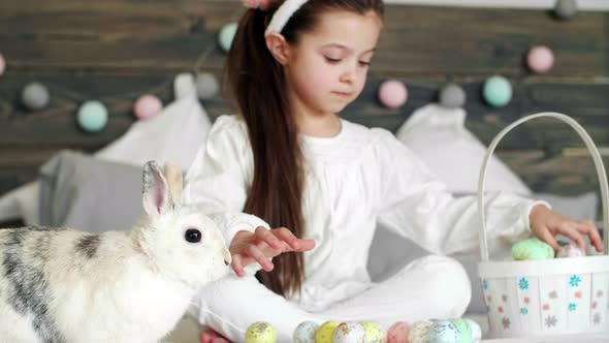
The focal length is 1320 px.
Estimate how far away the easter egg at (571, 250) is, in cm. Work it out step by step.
Opposite edges: (556, 254), (585, 253)
Actual size ≈ 4.2 cm
Apparent size = sqrt((585 - 556)^2 + (254 - 253)^2) = 29 px
Distance = focal length * actual size / apparent size = 1320 * 4.2 / 29 = 191.2 cm
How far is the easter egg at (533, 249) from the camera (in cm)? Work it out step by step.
Opposite edges: (511, 251), (553, 250)
Actual size ≈ 6.2 cm
Apparent size = sqrt((553 - 511)^2 + (251 - 250)^2) = 42 px
Distance = focal length * actual size / apparent size = 1320 * 6.2 / 42 = 194.9 cm
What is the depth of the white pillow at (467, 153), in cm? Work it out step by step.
Opposite edges: (428, 104), (526, 196)
Actual size ≈ 26.9 cm
Apparent size = sqrt((526 - 428)^2 + (196 - 104)^2) = 134 px
Distance = focal length * actual size / apparent size = 1320 * 26.9 / 134 = 265.0 cm
